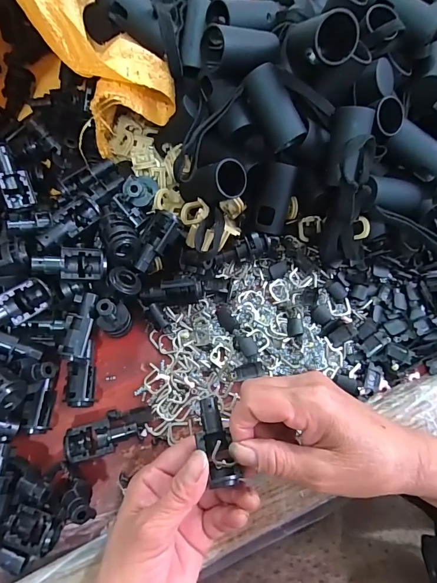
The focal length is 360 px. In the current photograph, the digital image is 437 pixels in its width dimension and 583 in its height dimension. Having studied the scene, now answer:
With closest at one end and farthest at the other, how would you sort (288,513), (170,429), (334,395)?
(334,395), (288,513), (170,429)

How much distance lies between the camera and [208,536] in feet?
0.788

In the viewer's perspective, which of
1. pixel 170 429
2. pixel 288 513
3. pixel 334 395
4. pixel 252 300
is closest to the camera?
pixel 334 395

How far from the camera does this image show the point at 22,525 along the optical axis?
0.867ft

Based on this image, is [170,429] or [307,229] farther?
[307,229]

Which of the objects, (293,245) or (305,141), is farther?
(293,245)

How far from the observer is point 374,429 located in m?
0.209

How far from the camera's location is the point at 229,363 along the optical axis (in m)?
0.313

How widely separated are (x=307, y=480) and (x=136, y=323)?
0.190 m

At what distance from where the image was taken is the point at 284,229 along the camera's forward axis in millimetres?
356

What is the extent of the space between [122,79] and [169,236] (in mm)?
129

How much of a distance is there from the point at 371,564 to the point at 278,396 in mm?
168

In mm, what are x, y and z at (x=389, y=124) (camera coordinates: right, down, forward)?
(142, -139, 303)

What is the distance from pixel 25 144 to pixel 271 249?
25.6cm

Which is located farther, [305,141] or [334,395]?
[305,141]

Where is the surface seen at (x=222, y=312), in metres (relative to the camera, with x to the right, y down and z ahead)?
(0.003, 0.019, 0.324)

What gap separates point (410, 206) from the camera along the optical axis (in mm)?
337

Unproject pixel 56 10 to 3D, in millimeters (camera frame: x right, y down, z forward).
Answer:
(-120, -209, 271)

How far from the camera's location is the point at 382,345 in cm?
31.5

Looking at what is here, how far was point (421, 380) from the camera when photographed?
1.037 feet

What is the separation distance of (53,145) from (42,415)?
9.73 inches

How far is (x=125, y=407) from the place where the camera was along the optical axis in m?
0.303

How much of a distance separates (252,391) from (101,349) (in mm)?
161
